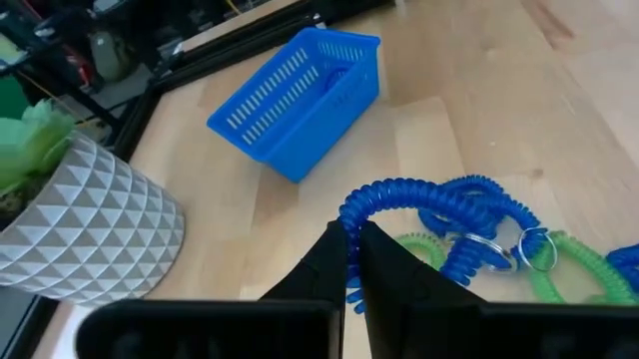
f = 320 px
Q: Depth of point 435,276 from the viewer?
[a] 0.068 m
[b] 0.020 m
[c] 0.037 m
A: a
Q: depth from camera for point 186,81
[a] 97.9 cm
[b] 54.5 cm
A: b
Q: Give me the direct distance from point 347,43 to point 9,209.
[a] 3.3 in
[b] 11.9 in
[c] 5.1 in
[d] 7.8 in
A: b
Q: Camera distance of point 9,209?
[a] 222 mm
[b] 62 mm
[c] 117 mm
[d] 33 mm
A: a
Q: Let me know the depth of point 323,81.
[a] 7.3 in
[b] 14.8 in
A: b
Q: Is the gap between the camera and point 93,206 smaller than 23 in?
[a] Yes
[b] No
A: a
